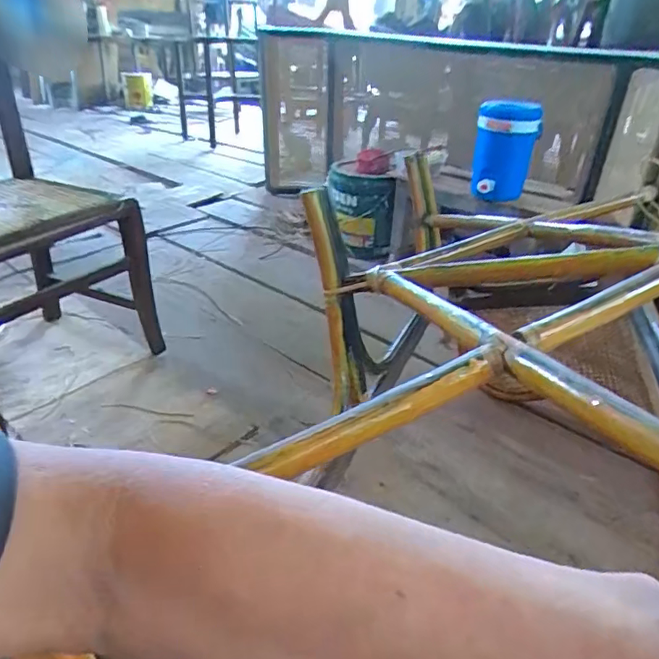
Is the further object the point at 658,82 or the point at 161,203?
the point at 161,203

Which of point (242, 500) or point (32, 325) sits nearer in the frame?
point (242, 500)

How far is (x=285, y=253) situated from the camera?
2.109 meters

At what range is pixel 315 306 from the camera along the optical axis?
1803 millimetres

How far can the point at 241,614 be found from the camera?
0.622 ft

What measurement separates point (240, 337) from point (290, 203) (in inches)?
42.29

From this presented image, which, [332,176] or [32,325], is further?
[332,176]

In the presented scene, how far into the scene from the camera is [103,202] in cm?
129.8

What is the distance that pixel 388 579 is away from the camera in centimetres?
19.2

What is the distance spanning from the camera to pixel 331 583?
0.190m

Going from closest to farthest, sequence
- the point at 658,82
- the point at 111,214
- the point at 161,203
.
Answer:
the point at 111,214
the point at 658,82
the point at 161,203

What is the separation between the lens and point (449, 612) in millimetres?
189

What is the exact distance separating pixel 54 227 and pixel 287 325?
0.877 meters

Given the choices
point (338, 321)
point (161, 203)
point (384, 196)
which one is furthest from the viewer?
point (161, 203)

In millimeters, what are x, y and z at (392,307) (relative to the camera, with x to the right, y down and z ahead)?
(181, -63, 1488)

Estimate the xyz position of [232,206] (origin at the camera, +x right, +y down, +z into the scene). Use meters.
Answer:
(-0.496, -0.630, 2.668)

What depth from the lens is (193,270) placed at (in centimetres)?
201.6

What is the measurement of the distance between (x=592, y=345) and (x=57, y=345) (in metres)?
1.445

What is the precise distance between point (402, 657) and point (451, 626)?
22mm

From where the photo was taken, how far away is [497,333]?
1.466ft

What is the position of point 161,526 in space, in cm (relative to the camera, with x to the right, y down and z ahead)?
(-6.3, 7.4, 19.4)

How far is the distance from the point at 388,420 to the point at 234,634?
20.5 centimetres

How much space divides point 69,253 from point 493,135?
67.39 inches
